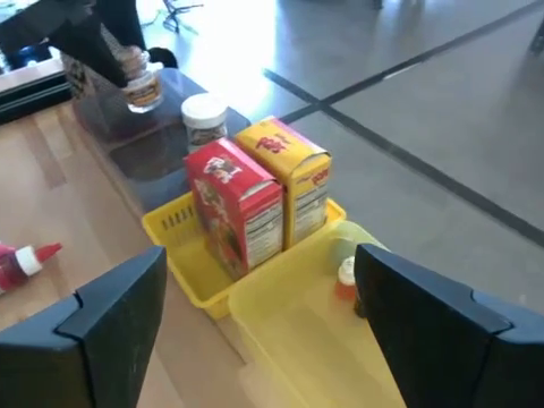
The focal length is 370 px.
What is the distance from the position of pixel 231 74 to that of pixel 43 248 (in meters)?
2.195

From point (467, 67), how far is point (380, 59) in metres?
0.510

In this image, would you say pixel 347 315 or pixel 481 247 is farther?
pixel 481 247

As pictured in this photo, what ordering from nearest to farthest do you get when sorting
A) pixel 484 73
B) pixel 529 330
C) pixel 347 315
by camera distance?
pixel 529 330 < pixel 347 315 < pixel 484 73

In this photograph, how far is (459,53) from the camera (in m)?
2.460

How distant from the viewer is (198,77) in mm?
2338

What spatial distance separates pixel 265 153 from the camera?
279 mm

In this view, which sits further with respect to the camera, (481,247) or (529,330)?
(481,247)

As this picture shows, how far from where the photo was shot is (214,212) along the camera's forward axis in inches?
11.51

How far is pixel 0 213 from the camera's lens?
40.6 cm

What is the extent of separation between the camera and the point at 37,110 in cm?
55.6

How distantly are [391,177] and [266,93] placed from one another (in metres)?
0.925

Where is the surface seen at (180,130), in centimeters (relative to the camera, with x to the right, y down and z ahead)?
(-12.9, -10.3, 50.8)

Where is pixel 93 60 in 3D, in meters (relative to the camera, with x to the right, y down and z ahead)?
(-0.167, -0.134, 0.326)

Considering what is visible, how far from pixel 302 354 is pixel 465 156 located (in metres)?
1.744

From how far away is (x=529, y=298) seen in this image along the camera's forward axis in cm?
129.3

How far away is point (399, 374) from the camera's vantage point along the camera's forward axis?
0.295ft

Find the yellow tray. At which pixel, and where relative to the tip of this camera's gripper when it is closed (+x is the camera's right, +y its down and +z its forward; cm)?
(299,312), offset (2.4, 7.6, 21.4)
